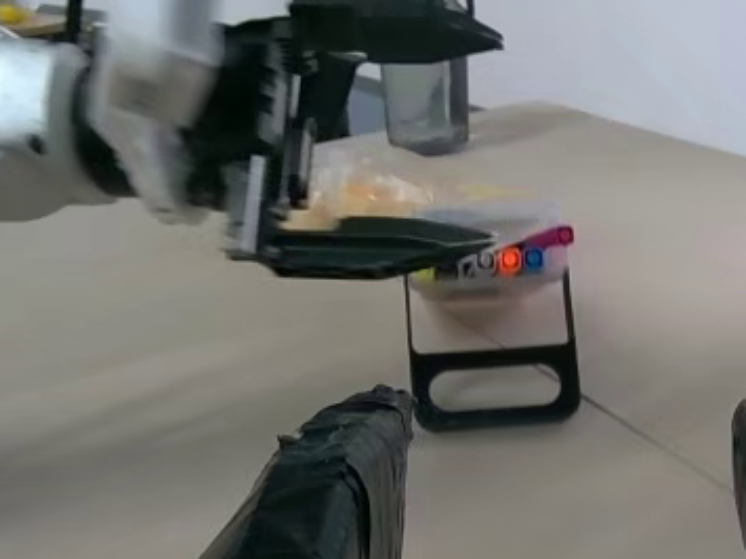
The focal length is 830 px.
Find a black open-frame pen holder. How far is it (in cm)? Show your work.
Pixel: (557, 358)
Edges: (410, 358), (576, 345)
Apparent size = √((576 − 410)² + (358 − 345)²) = 167 px
Actual size ≈ 8.0 cm
Depth = focal length × actual size / apparent size = 830 × 8.0 / 167 = 39.8 cm
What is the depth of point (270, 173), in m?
0.290
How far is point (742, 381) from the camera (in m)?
0.414
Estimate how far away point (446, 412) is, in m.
0.386
